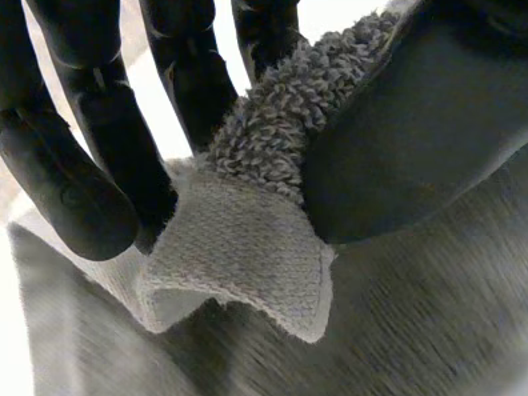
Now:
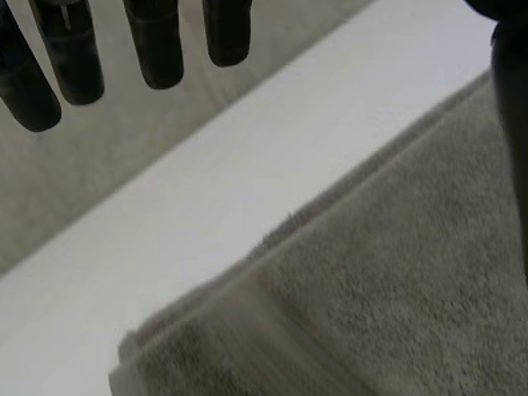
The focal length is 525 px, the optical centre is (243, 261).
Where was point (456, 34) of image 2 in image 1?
out of view
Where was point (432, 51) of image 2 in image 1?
out of view
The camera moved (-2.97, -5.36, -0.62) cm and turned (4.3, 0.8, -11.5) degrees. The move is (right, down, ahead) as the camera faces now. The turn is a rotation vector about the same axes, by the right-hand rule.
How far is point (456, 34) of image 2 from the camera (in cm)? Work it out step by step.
Match in image 1: out of view, so can't triangulate
Depth by eye ≈ 50.6 cm
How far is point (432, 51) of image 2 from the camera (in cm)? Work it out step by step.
Match in image 1: out of view, so can't triangulate
Depth by eye ≈ 50.2 cm
